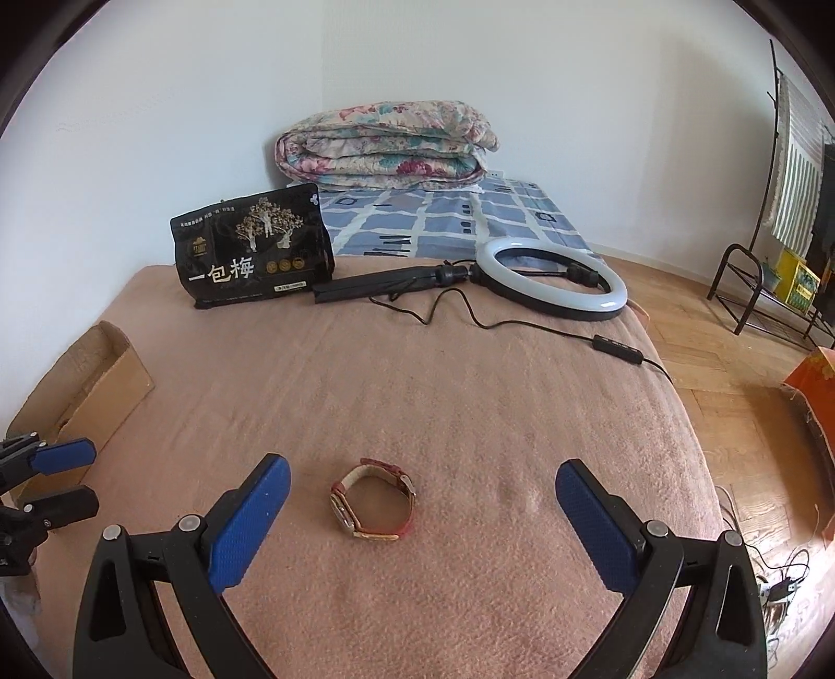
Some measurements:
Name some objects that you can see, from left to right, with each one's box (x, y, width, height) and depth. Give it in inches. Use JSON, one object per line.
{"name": "black snack bag", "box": [171, 183, 163, 126], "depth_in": 15.1}
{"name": "folded floral quilt", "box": [275, 101, 224, 89], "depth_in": 33.6}
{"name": "red wristwatch", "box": [330, 458, 86, 83], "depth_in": 8.5}
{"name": "white ring light", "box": [476, 237, 152, 83], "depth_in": 15.2}

